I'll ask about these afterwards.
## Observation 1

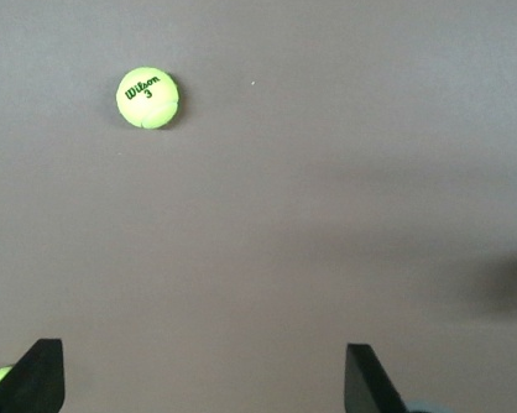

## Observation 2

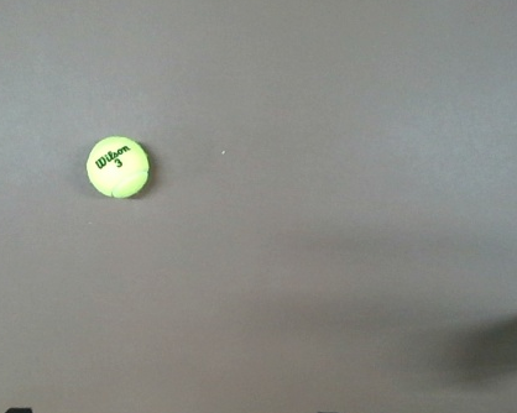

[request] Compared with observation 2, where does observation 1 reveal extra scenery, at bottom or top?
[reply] bottom
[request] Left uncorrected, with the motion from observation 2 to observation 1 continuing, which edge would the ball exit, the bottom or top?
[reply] top
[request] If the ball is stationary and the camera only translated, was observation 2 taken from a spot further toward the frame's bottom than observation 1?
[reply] no
